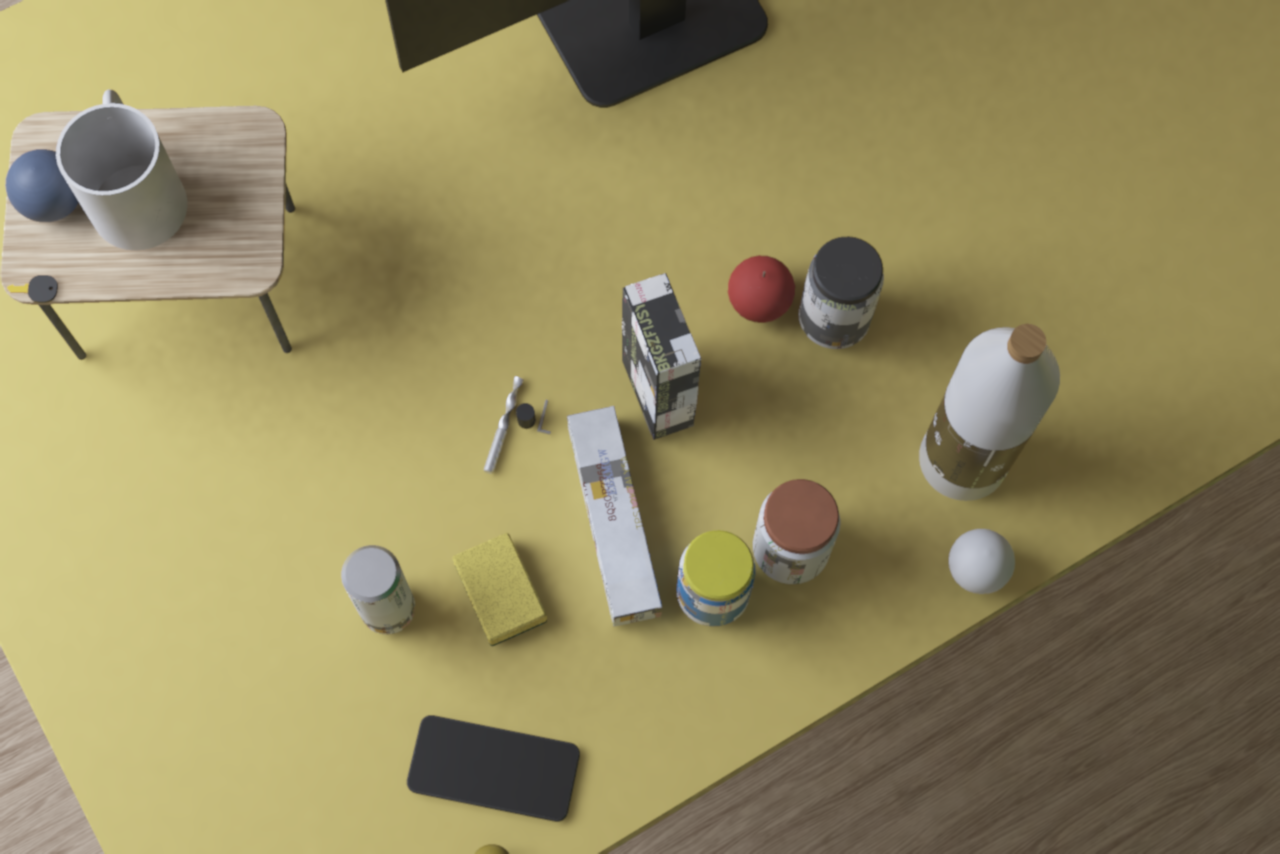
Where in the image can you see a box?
(659,356)

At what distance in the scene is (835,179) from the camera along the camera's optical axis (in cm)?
195.2

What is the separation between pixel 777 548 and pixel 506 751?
1.037 feet

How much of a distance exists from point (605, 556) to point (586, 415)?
143mm

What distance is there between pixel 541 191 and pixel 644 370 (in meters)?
0.29

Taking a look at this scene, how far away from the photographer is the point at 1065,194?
1949 mm

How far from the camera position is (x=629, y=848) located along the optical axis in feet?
8.38

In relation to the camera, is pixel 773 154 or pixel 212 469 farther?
pixel 773 154

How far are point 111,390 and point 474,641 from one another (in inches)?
17.66

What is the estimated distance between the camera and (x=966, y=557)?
5.776 feet

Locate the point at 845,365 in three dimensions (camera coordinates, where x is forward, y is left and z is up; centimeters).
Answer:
(188.3, -20.7, 6.2)

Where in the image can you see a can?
[378,589]

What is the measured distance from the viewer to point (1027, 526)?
1.83 meters

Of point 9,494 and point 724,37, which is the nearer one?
point 9,494

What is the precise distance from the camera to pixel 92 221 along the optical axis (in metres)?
1.69

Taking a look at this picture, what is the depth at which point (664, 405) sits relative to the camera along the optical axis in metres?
1.77

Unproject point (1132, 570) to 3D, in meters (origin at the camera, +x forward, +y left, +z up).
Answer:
(2.692, -0.709, -0.207)

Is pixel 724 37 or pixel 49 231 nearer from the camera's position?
pixel 49 231

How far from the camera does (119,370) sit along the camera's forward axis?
1873 millimetres
